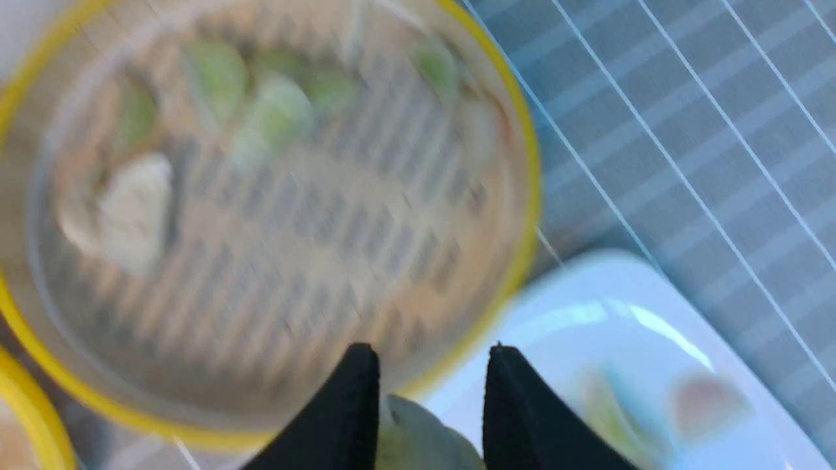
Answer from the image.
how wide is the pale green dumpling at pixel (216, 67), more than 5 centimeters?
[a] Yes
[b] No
b
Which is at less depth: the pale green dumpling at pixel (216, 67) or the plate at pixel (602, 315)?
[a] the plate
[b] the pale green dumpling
b
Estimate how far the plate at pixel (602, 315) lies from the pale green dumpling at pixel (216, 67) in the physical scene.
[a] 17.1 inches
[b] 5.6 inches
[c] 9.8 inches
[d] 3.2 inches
c
